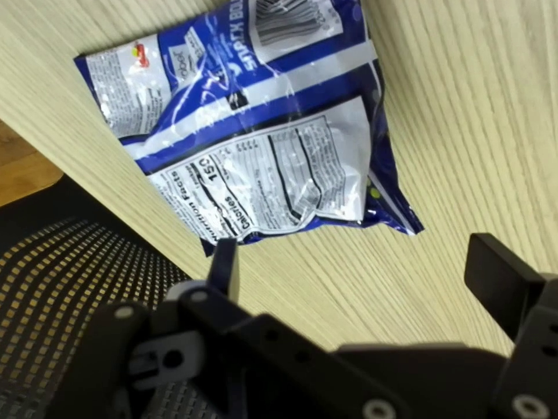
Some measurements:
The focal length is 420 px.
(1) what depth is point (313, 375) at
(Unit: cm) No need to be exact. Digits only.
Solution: 8
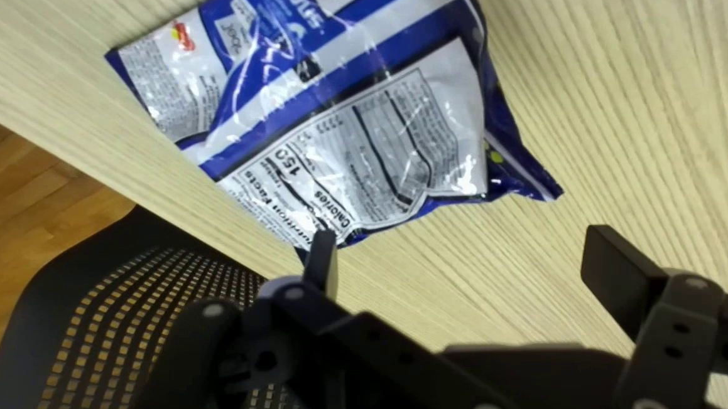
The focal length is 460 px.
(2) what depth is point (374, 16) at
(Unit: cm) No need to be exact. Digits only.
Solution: 13
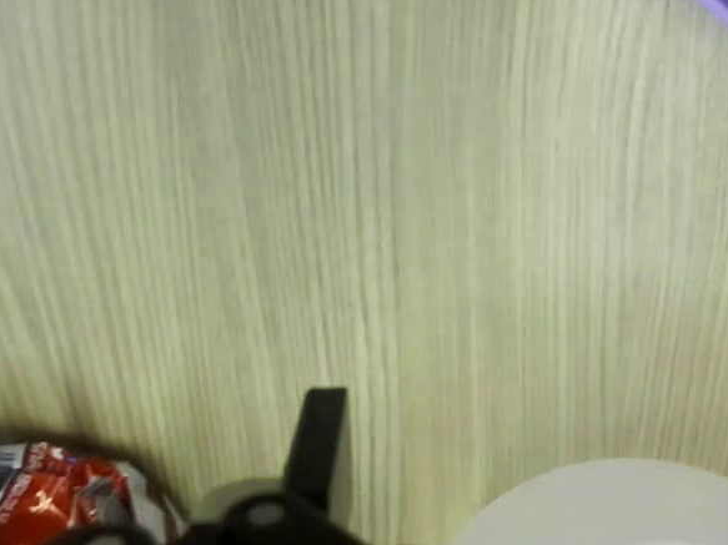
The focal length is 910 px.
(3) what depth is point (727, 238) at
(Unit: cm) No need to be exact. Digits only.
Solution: 33
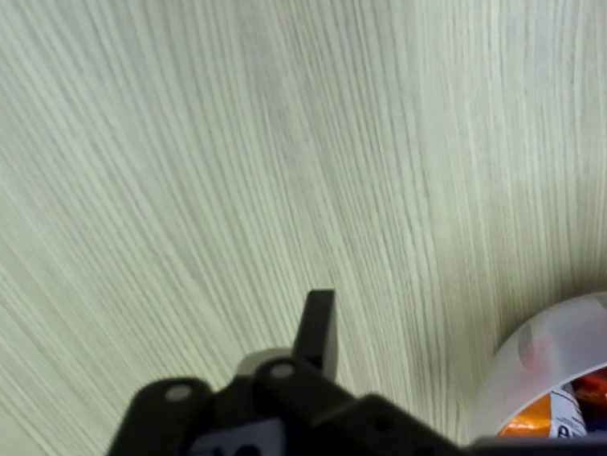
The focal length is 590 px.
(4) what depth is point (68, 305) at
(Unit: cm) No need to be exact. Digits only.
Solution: 38
